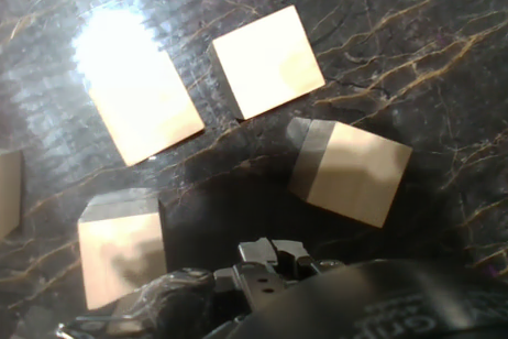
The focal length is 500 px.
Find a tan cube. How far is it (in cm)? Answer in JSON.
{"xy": [351, 163], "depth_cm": 28.7}
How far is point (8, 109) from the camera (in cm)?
32.2
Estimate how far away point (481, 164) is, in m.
0.34
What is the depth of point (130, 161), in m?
0.28
